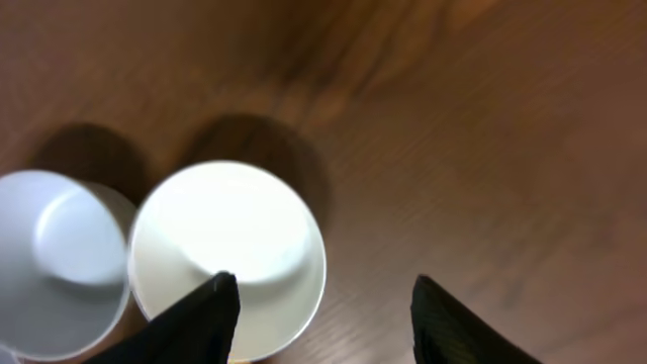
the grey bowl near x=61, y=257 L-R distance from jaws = 20.3 cm to the left
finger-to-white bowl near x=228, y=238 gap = 16.0 cm
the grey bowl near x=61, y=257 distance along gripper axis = 13.2 cm
